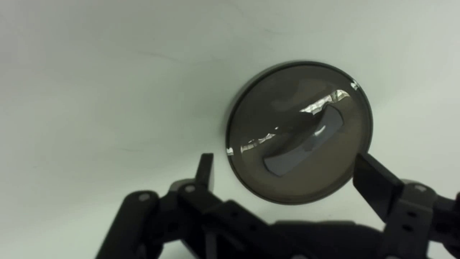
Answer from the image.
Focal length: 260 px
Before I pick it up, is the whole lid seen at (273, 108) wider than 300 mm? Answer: Nope
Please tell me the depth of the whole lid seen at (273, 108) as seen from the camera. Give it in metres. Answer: 0.198
